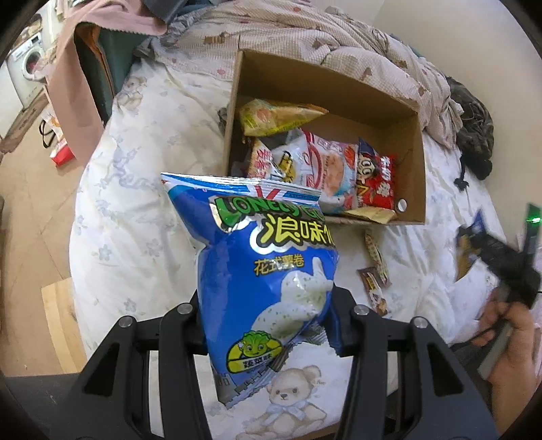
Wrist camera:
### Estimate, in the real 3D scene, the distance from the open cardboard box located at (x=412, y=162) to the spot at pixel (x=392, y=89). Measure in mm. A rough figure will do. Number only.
256

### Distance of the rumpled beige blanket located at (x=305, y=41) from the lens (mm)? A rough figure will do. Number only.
394

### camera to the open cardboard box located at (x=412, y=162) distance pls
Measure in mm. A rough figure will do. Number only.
269

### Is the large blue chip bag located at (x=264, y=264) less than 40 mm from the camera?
no

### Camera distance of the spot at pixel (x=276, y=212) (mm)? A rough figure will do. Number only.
83

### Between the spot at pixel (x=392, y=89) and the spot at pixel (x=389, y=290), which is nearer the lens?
spot at pixel (x=389, y=290)

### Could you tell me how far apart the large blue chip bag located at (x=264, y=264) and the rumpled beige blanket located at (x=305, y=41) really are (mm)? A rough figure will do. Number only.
581

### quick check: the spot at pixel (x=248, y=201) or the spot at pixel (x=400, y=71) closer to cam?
spot at pixel (x=248, y=201)

